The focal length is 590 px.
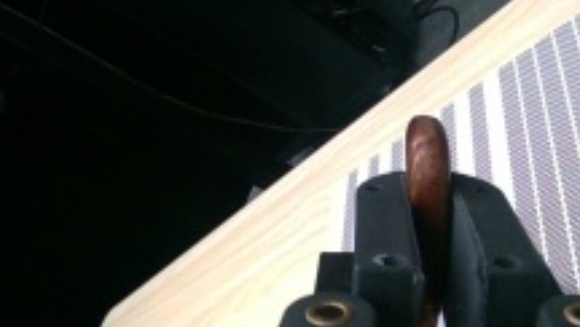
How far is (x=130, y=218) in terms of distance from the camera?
1.523 m

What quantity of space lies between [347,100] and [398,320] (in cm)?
156.5

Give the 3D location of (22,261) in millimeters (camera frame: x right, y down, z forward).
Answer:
(-571, 213, 1336)

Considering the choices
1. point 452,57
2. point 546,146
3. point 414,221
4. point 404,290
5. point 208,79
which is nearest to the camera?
point 404,290

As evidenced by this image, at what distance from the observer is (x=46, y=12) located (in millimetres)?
1447

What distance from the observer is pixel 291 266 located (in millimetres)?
427

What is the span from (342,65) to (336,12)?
18.3 centimetres

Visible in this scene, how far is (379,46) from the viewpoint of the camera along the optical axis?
5.685ft

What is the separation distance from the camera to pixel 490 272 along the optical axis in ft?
0.237

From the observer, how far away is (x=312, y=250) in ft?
1.356

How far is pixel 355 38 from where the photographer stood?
1.667 m

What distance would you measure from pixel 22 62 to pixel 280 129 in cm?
63.2

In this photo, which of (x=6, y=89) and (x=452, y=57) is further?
(x=6, y=89)

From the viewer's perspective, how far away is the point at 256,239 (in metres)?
0.502

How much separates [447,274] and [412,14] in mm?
1854

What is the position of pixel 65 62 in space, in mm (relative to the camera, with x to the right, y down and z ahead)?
(-511, -232, 1427)

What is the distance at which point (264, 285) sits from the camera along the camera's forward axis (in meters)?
0.449

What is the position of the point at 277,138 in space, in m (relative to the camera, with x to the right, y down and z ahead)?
(-0.029, -0.070, 1.642)

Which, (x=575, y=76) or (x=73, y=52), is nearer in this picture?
(x=575, y=76)

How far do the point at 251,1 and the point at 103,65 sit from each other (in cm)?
39.0

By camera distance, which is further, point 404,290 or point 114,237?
point 114,237

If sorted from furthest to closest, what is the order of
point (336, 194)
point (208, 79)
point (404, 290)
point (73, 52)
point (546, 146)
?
point (208, 79) > point (73, 52) > point (336, 194) > point (546, 146) > point (404, 290)

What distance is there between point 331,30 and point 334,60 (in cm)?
7.8
